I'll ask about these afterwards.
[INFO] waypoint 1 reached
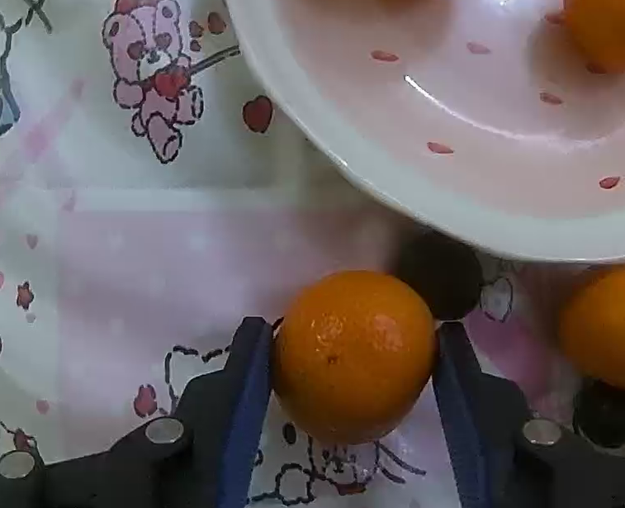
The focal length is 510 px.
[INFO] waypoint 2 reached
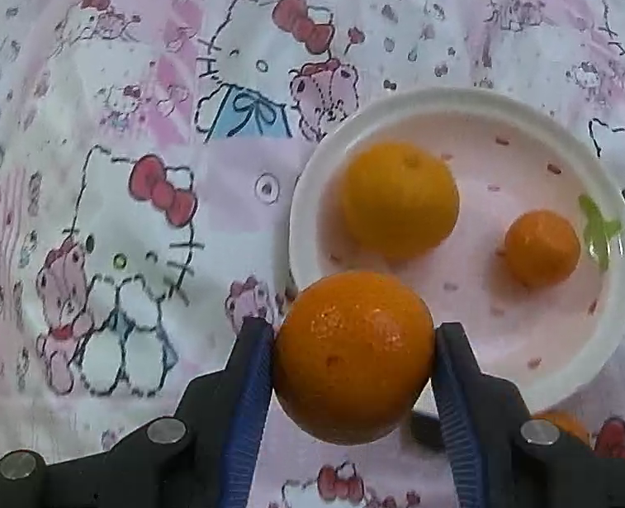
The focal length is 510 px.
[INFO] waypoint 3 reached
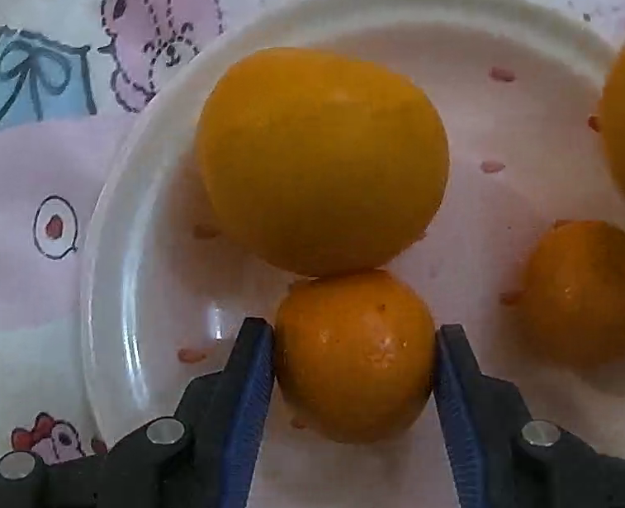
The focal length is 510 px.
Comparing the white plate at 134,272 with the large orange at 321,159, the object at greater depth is the white plate.
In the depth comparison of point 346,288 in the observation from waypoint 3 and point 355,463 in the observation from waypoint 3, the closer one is point 346,288 in the observation from waypoint 3.
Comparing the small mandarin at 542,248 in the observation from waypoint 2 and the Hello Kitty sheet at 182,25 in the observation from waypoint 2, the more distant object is the Hello Kitty sheet.
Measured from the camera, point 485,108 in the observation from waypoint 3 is 153 millimeters away.
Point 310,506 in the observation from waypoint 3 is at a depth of 130 millimeters.
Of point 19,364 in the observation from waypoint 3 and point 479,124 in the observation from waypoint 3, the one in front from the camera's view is point 19,364 in the observation from waypoint 3.
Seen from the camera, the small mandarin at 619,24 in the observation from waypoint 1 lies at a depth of 133 millimeters.
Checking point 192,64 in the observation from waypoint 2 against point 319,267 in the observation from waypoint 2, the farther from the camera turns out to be point 192,64 in the observation from waypoint 2.
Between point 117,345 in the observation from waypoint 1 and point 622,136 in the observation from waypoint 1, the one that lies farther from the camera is point 622,136 in the observation from waypoint 1.
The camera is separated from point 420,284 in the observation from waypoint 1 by 137 millimeters.
